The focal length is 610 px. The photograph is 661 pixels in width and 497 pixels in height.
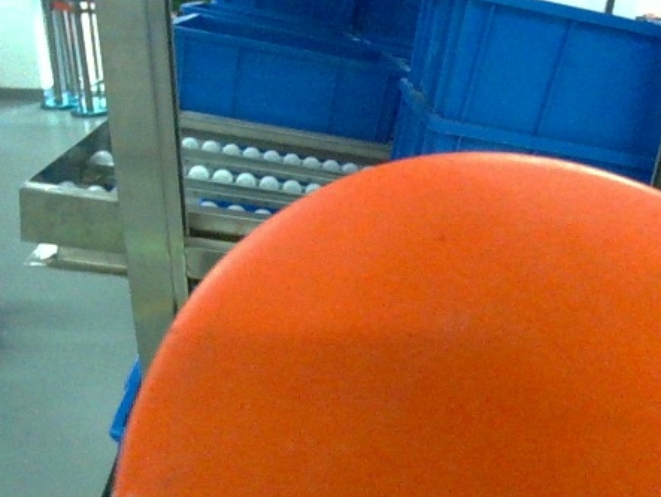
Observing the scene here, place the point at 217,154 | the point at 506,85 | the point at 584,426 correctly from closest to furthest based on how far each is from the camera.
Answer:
the point at 584,426
the point at 506,85
the point at 217,154

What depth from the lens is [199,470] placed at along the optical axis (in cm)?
6.2

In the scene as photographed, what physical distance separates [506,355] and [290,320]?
0.023 m

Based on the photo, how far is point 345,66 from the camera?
1.163 m

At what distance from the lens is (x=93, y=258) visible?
2.409ft

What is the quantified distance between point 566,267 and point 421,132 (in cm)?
78.3

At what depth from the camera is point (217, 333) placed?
66 mm

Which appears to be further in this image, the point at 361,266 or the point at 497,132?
the point at 497,132

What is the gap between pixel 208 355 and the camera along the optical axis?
2.58 inches

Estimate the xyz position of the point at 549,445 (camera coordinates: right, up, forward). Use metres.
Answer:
(0.021, -0.019, 0.058)

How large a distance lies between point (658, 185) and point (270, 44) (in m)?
0.733

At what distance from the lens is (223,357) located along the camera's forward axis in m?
0.065

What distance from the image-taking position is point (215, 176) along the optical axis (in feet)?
3.059

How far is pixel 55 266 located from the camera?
749 millimetres

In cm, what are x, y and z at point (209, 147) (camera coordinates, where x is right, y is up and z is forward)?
(-21.1, 17.8, 106.1)

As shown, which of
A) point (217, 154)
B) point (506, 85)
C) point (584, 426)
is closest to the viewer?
point (584, 426)

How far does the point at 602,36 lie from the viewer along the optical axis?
0.698m

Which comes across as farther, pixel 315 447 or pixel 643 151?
pixel 643 151

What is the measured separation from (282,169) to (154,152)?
0.413 m

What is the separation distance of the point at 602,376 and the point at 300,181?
955 millimetres

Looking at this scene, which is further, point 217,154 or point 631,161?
point 217,154

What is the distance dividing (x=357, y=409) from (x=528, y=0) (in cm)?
68.7

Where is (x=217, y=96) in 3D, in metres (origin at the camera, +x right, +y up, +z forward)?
(-0.219, 0.295, 1.170)
